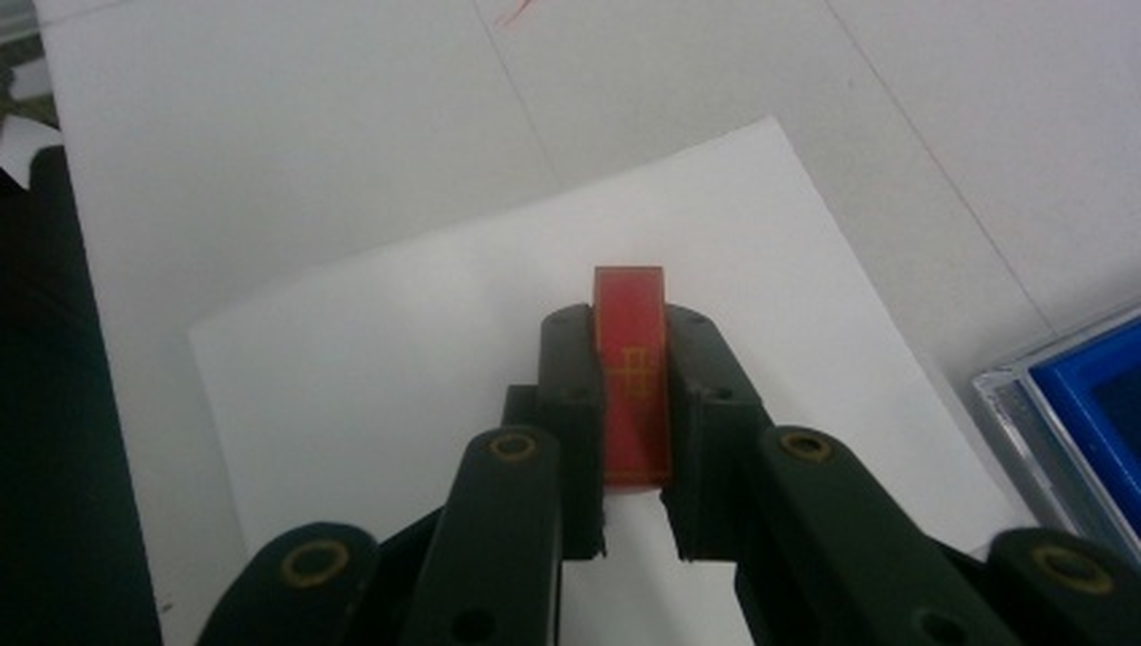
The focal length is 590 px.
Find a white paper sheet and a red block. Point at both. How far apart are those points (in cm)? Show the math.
White paper sheet: pixel (359, 367), depth ~ 12.6 cm
Red block: pixel (628, 286), depth ~ 9.5 cm
Difference across the image ~ 5.7 cm
Depth difference = 12.6 - 9.5 = 3.1 cm
Straight-line distance = sqrt(difference across the image**2 + depth difference**2) = sqrt(5.7**2 + 3.1**2) = 6.5 cm
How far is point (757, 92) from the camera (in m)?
0.152
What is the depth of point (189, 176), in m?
0.139
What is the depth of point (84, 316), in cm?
13.1
